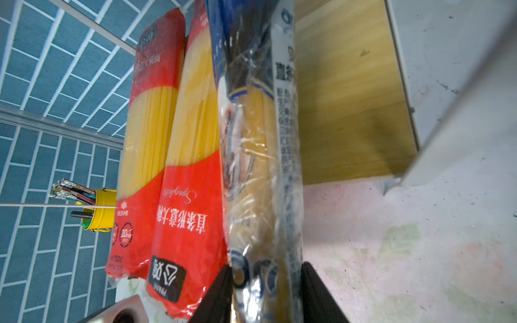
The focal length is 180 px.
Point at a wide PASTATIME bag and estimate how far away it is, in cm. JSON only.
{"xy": [160, 48], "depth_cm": 21.1}
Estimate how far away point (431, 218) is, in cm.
19.8
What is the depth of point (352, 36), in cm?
11.8
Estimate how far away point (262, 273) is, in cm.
7.3
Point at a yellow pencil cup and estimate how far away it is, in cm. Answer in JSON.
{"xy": [103, 219], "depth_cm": 44.5}
